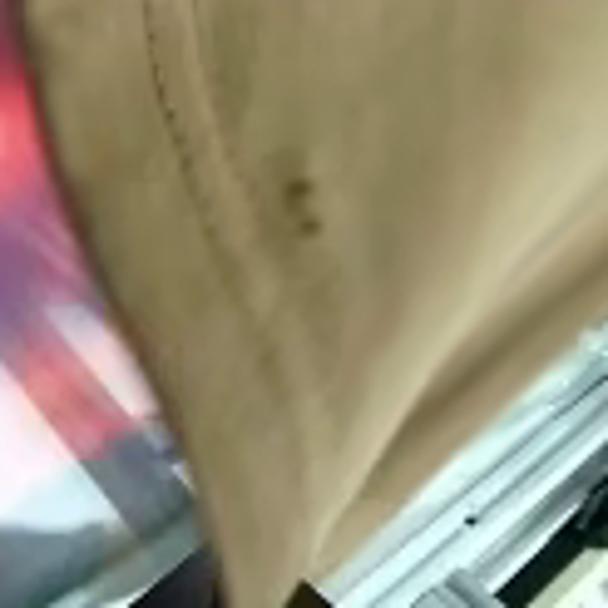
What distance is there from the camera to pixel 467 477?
49.0cm

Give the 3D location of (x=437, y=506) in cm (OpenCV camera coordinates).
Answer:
(5.4, 8.2, 48.3)

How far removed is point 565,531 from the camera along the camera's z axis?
0.768m

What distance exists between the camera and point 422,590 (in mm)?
482

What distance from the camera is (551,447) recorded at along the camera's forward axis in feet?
1.807

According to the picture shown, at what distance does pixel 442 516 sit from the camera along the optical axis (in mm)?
494

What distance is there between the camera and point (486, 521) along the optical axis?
0.515 meters

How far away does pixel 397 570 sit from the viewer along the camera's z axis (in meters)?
0.474

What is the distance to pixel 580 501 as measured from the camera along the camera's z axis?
2.373 ft

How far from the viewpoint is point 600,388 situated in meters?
0.570
